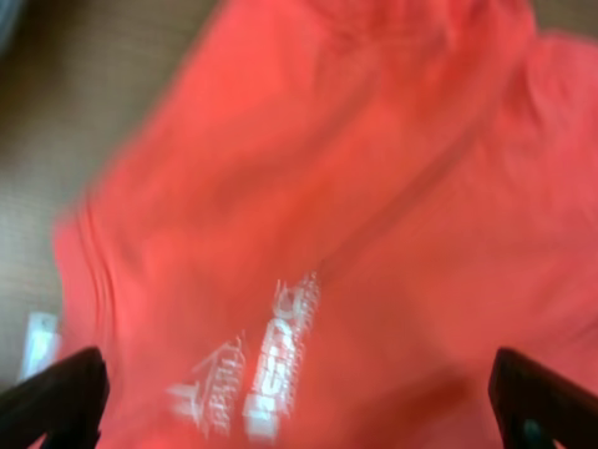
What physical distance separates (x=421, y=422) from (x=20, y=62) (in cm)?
26.9

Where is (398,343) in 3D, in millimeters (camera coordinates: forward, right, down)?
(218, 54, 65)

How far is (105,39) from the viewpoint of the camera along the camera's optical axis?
0.668 feet

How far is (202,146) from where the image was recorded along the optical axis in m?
0.21

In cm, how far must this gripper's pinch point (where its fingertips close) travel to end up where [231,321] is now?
10.7

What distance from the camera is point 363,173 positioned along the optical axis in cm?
23.1

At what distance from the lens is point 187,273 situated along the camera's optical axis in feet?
0.64

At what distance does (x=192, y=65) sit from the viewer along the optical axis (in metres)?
0.21

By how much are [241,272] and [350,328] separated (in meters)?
0.07

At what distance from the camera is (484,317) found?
23.6 cm

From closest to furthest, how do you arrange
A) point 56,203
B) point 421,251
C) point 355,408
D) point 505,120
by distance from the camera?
1. point 56,203
2. point 355,408
3. point 421,251
4. point 505,120

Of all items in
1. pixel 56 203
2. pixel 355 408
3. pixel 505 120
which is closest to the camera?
pixel 56 203

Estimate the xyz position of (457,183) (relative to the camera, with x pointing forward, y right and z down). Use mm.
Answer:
(248, 98, -25)

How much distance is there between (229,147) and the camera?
21.2 centimetres

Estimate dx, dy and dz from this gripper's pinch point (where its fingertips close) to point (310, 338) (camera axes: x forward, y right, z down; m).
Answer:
(0.110, 0.006, 0.024)

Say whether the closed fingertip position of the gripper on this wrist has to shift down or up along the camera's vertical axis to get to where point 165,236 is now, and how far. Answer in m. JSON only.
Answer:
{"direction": "up", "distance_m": 0.028}

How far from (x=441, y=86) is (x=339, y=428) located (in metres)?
0.21

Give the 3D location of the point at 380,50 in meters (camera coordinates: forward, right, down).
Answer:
(0.250, 0.051, -0.108)

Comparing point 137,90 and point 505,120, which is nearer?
point 137,90

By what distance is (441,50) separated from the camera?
26.4 cm

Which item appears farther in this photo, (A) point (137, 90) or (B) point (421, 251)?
(B) point (421, 251)

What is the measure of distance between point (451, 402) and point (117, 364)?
17.4 centimetres

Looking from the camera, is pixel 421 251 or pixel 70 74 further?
pixel 421 251

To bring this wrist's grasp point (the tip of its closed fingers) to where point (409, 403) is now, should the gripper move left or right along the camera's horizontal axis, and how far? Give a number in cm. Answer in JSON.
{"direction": "right", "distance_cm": 5.9}

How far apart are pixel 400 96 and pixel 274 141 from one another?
0.09 meters

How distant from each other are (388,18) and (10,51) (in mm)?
210

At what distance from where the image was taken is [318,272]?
8.38 inches
